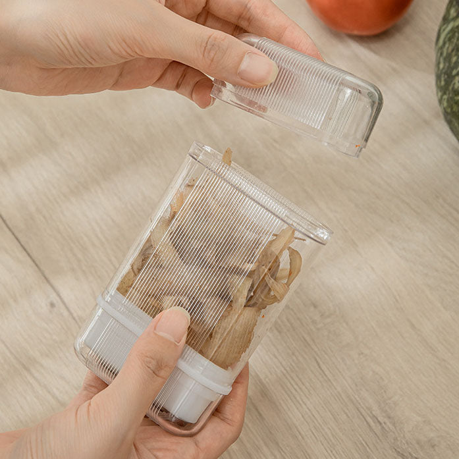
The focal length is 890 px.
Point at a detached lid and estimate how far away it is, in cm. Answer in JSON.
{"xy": [309, 98], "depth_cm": 44.3}
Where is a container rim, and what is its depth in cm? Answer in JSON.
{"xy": [262, 190], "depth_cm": 43.7}
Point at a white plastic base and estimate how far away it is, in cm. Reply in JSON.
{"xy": [183, 378], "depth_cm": 43.4}
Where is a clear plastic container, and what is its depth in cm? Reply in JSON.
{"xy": [205, 277], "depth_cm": 43.2}
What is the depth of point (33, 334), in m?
0.528
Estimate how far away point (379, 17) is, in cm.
57.1
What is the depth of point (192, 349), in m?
0.432
